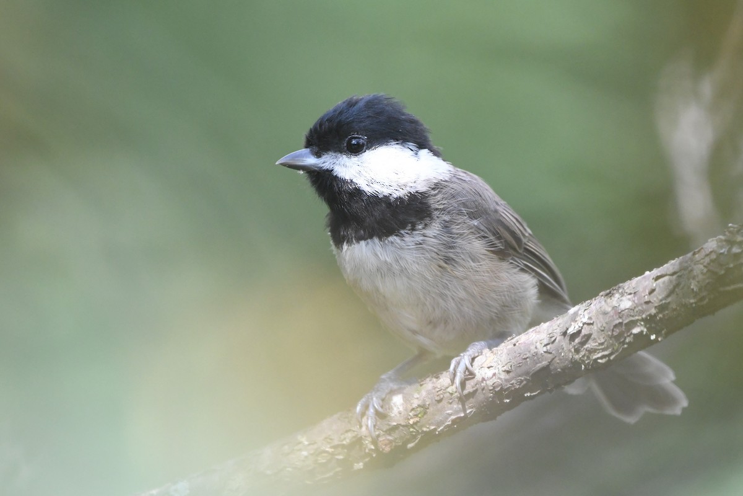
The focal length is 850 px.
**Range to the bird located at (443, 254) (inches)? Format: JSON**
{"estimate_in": 7.0}

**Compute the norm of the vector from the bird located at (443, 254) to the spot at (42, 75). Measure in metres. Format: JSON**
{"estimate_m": 0.088}

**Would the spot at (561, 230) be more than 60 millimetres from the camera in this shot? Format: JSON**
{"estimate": true}

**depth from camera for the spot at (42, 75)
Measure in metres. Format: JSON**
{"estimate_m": 0.120}

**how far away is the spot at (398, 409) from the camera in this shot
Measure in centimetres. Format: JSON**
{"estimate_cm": 16.7}

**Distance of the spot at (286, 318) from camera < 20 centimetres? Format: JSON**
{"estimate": true}

